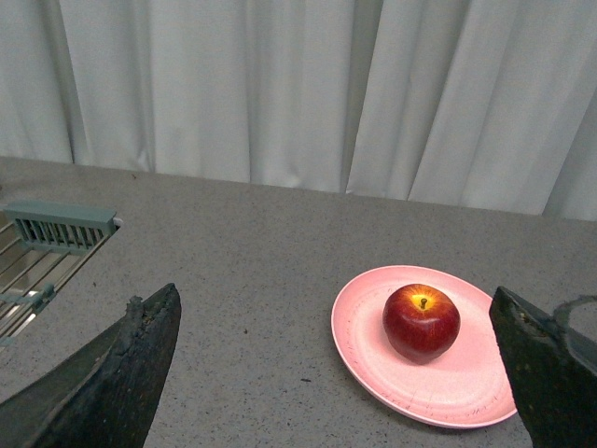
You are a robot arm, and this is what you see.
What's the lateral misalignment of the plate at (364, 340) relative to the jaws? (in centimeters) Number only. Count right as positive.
+6.9

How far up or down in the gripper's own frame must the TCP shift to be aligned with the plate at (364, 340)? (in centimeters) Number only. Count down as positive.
+26.8

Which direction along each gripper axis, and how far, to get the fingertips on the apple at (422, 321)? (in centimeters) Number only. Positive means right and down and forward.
+11.8, +20.8, +20.6

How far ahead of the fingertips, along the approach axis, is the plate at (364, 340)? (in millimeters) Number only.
238

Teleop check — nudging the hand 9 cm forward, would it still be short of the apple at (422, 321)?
yes

